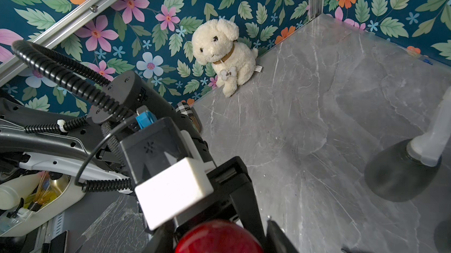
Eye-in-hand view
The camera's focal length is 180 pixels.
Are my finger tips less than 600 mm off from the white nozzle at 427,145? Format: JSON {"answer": true}
